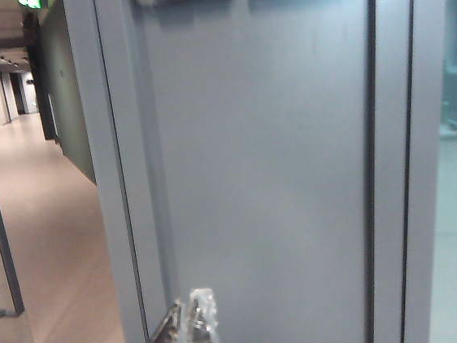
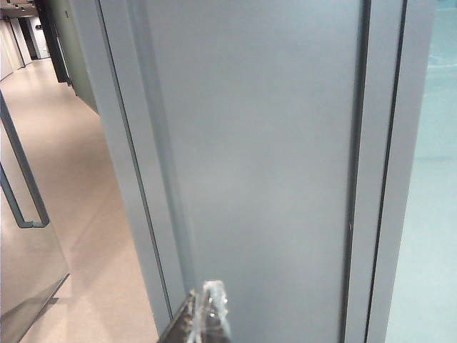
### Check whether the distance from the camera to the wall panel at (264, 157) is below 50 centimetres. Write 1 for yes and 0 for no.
1

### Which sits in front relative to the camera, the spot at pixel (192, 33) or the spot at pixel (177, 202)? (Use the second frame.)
Closer: the spot at pixel (192, 33)

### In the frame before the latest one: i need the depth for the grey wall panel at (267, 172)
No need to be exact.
Estimated at 34 centimetres.

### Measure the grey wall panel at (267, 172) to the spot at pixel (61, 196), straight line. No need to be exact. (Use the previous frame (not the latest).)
Looks like 455 centimetres.

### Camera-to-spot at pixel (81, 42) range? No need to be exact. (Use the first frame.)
Roughly 32 centimetres.

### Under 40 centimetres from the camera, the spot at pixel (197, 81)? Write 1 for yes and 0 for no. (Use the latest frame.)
1

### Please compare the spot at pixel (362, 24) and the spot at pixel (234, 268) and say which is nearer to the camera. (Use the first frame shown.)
The closer one is the spot at pixel (362, 24).

